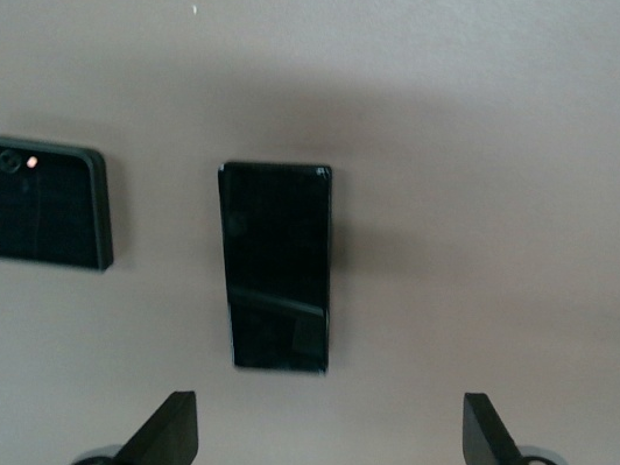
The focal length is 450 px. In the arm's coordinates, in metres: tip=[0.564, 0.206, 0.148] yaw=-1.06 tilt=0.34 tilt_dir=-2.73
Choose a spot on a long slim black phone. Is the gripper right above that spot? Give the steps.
Long slim black phone: at (276, 204)
Spot straight below the gripper: (350, 228)
Error right in the picture ≈ -0.046 m
Error up in the picture ≈ 0.021 m
Picture right, in the arm's axes = (cos(yaw), sin(yaw)) = (cos(-1.06), sin(-1.06)) = (0.489, -0.872)
Picture up, in the arm's axes = (-sin(yaw), cos(yaw)) = (0.872, 0.489)
Move = error right × picture right + error up × picture up = -0.046 × (0.489, -0.872) + 0.021 × (0.872, 0.489) = (-0.004, 0.050) m
Goal = tip + move = (0.564, 0.206) + (-0.004, 0.050) = (0.560, 0.256) m
Distance to move = √((-0.004)² + 0.050²) = 0.050 m
Lined up (within 0.02 m)? 0.050 ≥ 0.02, so no
